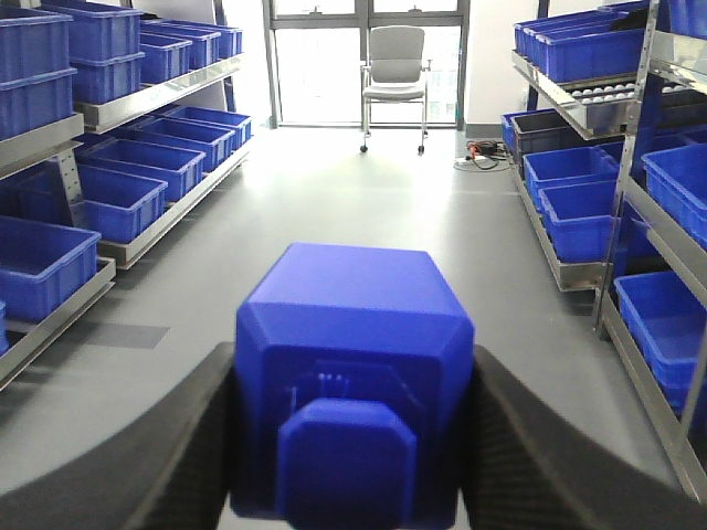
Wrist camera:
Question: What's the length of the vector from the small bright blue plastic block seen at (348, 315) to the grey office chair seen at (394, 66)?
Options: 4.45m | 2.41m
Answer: 4.45m

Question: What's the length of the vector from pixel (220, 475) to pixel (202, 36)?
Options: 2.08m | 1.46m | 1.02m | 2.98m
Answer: 2.98m

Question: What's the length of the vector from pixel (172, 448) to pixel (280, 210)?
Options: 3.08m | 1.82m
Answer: 3.08m

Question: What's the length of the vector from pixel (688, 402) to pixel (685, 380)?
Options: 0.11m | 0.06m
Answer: 0.11m

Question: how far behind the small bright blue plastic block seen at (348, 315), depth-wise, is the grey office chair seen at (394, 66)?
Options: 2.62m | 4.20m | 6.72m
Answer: 4.20m

